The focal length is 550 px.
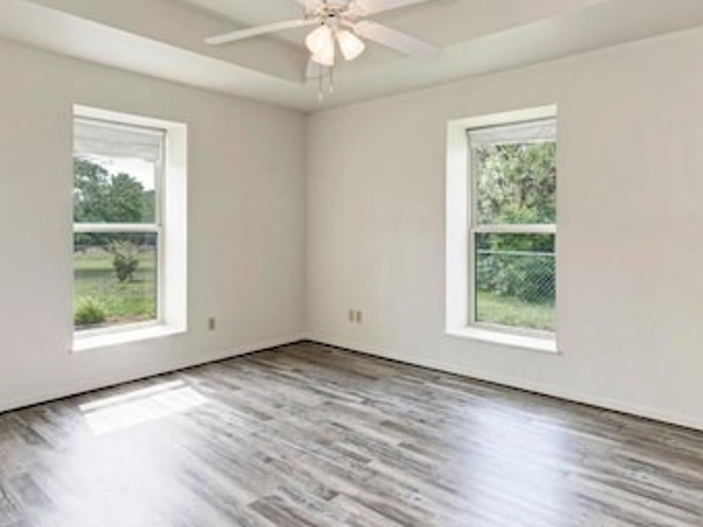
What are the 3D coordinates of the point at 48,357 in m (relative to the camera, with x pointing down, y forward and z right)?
(0.63, 3.78, -2.07)

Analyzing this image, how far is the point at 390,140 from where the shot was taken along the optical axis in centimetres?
486

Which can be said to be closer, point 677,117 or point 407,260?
point 677,117

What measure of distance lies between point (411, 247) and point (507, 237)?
2.64ft

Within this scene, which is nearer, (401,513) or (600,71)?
(401,513)

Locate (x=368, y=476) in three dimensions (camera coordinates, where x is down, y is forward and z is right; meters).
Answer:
(1.03, 2.79, 0.08)

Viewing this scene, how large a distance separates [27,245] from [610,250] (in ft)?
12.8

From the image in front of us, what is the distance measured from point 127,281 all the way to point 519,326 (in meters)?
3.20

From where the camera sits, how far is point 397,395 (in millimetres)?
4027

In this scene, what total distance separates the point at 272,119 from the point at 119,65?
5.22 feet

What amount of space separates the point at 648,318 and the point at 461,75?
7.13ft

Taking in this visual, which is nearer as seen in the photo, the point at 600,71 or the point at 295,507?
the point at 295,507

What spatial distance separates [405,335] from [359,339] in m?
0.54

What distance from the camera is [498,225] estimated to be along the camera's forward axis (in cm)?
451

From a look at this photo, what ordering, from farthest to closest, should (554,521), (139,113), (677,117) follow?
(139,113)
(677,117)
(554,521)

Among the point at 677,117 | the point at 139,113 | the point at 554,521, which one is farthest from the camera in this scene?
the point at 139,113

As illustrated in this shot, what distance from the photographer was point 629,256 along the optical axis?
3636mm

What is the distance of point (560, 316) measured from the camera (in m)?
3.97

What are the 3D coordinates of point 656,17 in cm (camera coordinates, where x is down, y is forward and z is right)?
(-141, 307, 174)

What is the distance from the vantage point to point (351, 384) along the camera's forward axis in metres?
4.24

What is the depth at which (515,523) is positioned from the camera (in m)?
2.39

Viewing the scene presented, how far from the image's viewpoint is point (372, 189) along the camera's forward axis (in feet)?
16.5

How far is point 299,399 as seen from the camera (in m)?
3.90
